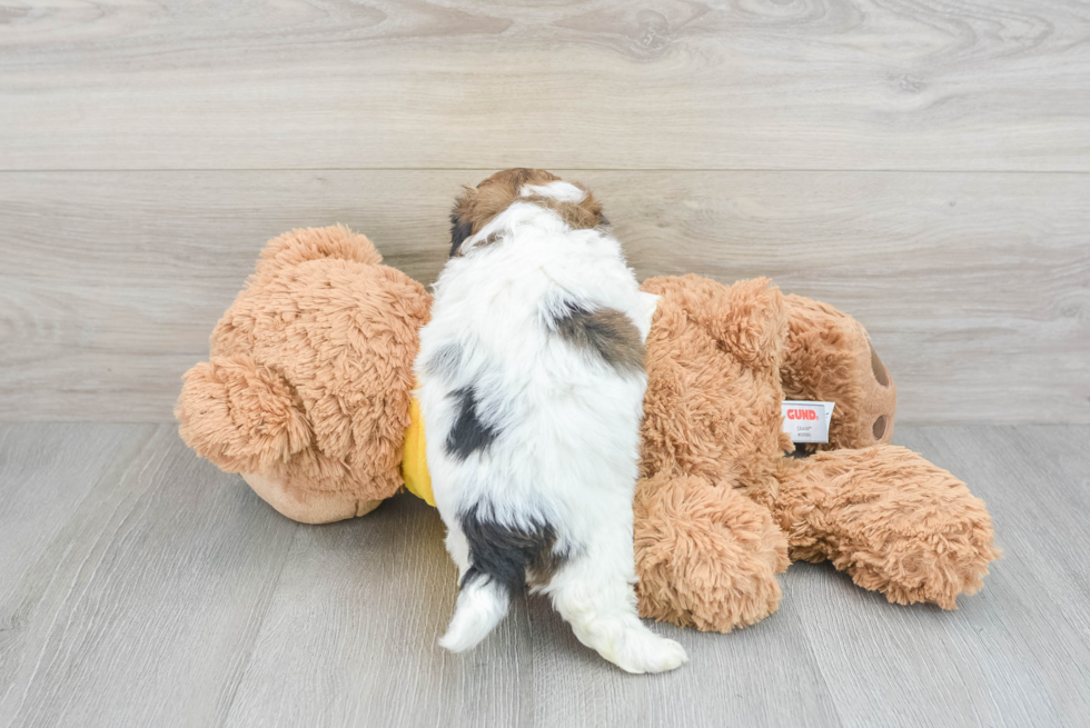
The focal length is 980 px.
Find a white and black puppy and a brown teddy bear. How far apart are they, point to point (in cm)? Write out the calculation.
White and black puppy: at (541, 414), depth ~ 48.7 cm
Brown teddy bear: at (697, 432), depth ~ 55.9 cm
Gap across the image ~ 9.1 cm
Depth gap = 55.9 - 48.7 = 7.2 cm
Distance = sqrt(gap across the image**2 + depth gap**2) = sqrt(9.1**2 + 7.2**2) = 11.6 cm
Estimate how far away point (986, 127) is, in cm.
64.4
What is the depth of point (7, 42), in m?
0.622
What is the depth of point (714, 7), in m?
0.609
